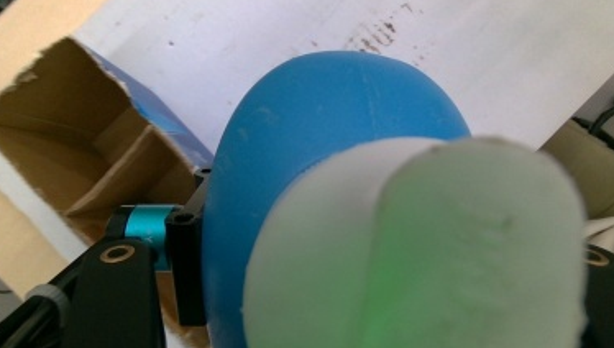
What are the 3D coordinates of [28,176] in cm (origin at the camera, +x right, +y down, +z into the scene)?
(-21.2, 0.2, 26.5)

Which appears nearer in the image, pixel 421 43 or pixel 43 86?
pixel 43 86

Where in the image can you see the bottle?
[312, 130]

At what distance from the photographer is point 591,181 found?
56.6 cm

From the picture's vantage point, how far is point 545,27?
45.0cm

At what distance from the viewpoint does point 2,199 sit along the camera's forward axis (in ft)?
1.42

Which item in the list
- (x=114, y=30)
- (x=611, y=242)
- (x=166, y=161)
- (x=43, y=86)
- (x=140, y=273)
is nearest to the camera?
(x=140, y=273)

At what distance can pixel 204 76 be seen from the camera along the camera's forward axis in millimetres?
431

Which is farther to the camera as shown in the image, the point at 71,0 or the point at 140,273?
the point at 71,0

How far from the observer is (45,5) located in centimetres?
43.6

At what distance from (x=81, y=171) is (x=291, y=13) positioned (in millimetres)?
295

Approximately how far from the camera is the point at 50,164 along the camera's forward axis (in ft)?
0.99

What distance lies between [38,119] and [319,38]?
307 mm

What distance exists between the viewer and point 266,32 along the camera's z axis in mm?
435

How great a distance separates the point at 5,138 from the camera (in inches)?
10.85

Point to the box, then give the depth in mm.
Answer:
(56, 137), 350 mm

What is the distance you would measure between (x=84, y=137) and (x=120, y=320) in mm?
408

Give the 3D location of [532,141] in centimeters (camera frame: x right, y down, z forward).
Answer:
(28.2, -4.0, 44.9)

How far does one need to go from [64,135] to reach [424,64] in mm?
415
